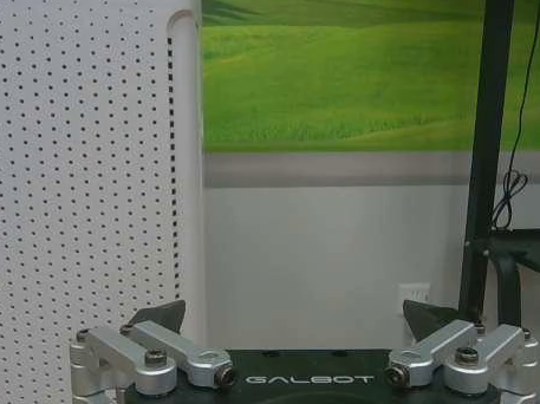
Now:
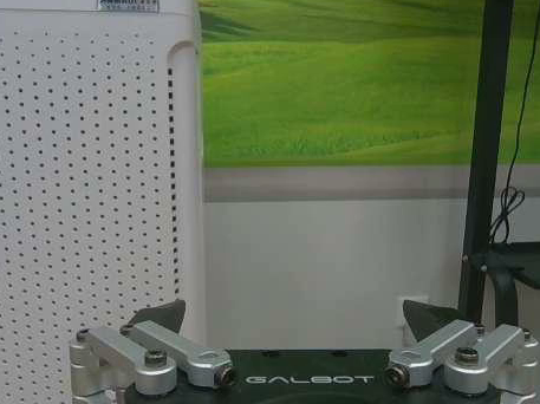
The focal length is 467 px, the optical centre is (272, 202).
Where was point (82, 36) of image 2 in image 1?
[80, 4]
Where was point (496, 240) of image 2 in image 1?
[499, 225]
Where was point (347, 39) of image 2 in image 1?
[348, 23]
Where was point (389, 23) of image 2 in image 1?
[390, 7]
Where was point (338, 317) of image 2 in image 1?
[339, 304]
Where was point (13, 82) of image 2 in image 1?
[11, 50]
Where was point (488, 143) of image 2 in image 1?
[490, 127]
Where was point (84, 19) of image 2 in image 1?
out of view
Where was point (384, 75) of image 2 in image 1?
[385, 59]
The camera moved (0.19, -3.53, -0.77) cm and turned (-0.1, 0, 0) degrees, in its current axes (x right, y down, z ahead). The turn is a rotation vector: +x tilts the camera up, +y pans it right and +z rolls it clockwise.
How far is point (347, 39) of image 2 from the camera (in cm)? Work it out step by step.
Same point in image 1: (348, 23)
Lens distortion: small
Without the rotation = (348, 23) rotated by (0.1, 0, 0) degrees = (348, 22)
Disparity in y = 22 - 39 = -17 px
Pixels from centre = 22 - 202 = -180 px
Depth = (focal length * move down - pixels from centre * move ahead) / disparity = (467 * (-3.53) - (-180) * (-0.77)) / (-17) = (-1648.51 - 138.6) / (-17) = -1787.11 / (-17) = 105.1 cm
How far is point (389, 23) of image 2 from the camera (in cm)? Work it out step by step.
Same point in image 1: (390, 7)
Lens distortion: small
Without the rotation = (390, 7) rotated by (0.1, 0, 0) degrees = (390, 6)
Disparity in y = 6 - 23 = -17 px
Pixels from centre = 6 - 202 = -196 px
Depth = (focal length * move down - pixels from centre * move ahead) / disparity = (467 * (-3.53) - (-196) * (-0.77)) / (-17) = (-1648.51 - 150.92) / (-17) = -1799.43 / (-17) = 105.8 cm
